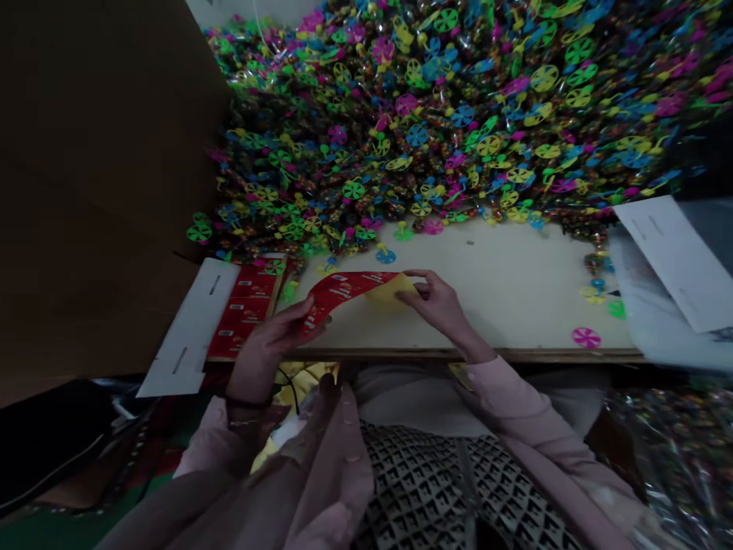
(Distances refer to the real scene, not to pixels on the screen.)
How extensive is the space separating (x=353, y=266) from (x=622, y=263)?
21.17 inches

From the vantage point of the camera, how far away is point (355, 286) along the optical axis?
0.32 m

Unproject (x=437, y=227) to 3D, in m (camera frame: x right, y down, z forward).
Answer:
(0.156, -0.139, 0.535)

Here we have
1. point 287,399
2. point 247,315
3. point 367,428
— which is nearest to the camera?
point 367,428

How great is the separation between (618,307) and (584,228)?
0.696 ft

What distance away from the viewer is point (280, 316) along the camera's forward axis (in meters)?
0.31

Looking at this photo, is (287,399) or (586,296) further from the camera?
(287,399)

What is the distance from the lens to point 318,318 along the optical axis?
0.28 metres

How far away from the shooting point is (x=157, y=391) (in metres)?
0.39

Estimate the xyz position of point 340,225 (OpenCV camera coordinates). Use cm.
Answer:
(-5.7, -14.4, 52.7)

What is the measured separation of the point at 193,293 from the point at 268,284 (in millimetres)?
133

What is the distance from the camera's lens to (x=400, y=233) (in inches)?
21.18

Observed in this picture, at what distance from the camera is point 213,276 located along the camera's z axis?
47.7cm

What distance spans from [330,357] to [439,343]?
19.3 cm

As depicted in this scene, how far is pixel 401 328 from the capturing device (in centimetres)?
42.2

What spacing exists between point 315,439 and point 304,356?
7.39 inches

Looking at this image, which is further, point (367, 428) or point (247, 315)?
point (247, 315)

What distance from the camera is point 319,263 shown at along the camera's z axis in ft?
1.69

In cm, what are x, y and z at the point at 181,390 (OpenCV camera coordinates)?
(-30.7, 25.2, 40.2)

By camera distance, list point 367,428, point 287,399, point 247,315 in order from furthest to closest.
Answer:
1. point 287,399
2. point 247,315
3. point 367,428

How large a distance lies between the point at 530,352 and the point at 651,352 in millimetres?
204

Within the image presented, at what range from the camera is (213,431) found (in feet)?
0.95
